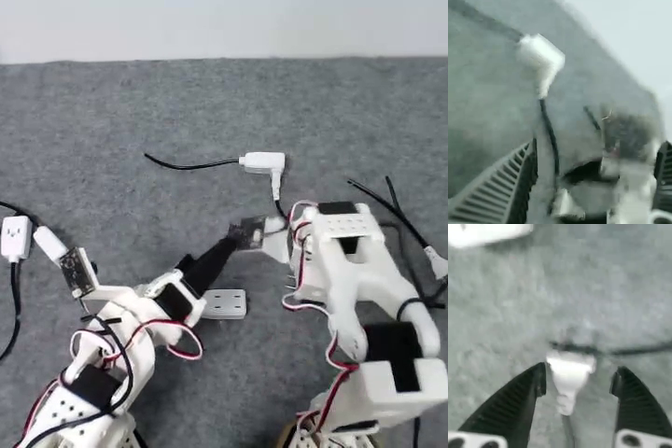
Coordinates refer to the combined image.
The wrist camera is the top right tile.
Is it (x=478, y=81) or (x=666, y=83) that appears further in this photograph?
(x=666, y=83)

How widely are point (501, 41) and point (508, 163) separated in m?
0.207

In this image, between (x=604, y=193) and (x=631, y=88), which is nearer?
(x=604, y=193)

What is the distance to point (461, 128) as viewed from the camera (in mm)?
201

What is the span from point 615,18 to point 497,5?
0.968ft

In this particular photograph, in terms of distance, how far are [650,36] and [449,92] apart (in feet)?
1.595

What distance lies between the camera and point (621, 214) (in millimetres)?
193

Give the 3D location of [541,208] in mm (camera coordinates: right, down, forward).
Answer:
(-17, 89, 239)

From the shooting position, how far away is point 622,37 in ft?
1.836

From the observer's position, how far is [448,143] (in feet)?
0.616

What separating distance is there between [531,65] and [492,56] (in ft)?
0.201

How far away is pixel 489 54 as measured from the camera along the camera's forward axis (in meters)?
0.256

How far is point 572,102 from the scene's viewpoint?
0.360 metres

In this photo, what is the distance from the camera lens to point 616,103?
49.8 centimetres

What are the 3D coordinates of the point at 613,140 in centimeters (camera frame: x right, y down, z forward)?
(3.2, 1.7, 15.1)

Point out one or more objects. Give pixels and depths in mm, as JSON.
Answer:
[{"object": "angled white plug", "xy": [540, 58], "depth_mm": 292}]

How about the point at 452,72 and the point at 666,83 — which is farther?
the point at 666,83

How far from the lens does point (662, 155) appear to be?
11.0 centimetres
